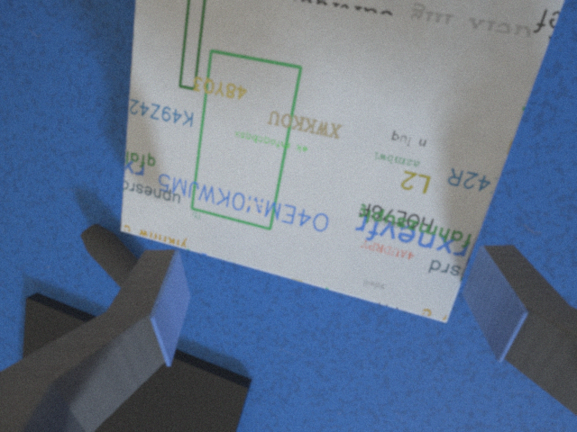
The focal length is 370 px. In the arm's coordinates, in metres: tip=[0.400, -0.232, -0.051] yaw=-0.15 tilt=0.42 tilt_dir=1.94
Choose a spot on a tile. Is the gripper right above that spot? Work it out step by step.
Tile: at (164, 394)
Where the gripper would land: (331, 260)
Error right in the image ~ -0.074 m
Error up in the image ~ -0.074 m
Image right, in the arm's axes = (cos(yaw), sin(yaw)) = (cos(-0.15), sin(-0.15)) = (0.989, -0.149)
Image up, in the arm's axes = (-sin(yaw), cos(yaw)) = (0.149, 0.989)
Move = error right * image right + error up * image up = -0.074 * (0.989, -0.149) + (-0.074) * (0.149, 0.989) = (-0.084, -0.062) m
Target = tip + move = (0.400, -0.232) + (-0.084, -0.062) = (0.316, -0.294) m
Distance to move = sqrt((-0.084)**2 + (-0.062)**2) = 0.104 m
Lined up (within 0.02 m)? 0.104 >= 0.02, so no
